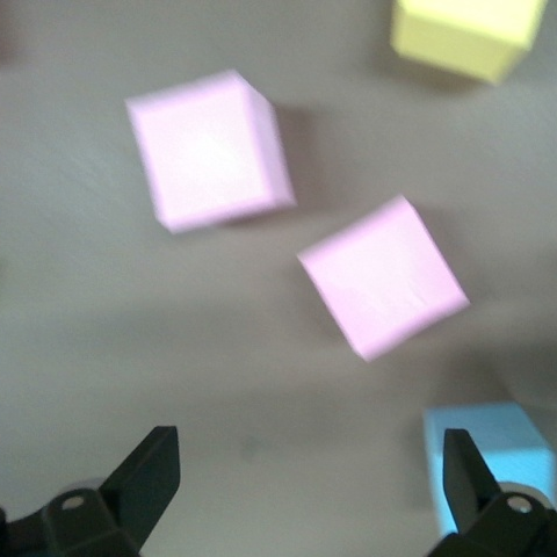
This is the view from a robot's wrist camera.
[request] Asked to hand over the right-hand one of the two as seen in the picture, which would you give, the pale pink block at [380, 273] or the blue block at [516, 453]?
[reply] The blue block
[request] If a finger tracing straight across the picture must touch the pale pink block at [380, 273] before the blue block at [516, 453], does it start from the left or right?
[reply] Left
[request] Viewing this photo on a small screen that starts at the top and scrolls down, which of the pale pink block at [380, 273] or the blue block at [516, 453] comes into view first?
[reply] The pale pink block
